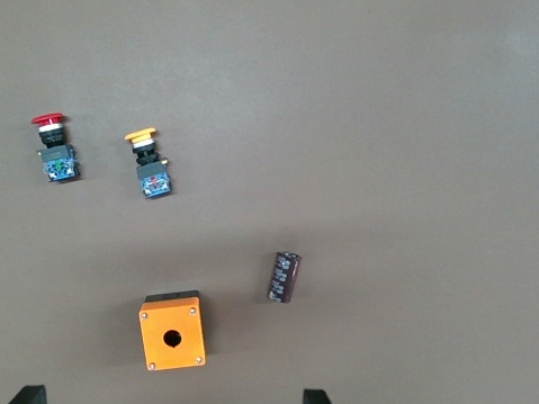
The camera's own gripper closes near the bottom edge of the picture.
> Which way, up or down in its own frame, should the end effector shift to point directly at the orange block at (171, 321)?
Down.
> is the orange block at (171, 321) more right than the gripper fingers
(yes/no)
No.
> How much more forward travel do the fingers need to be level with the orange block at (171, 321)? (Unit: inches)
Approximately 14.0 inches.
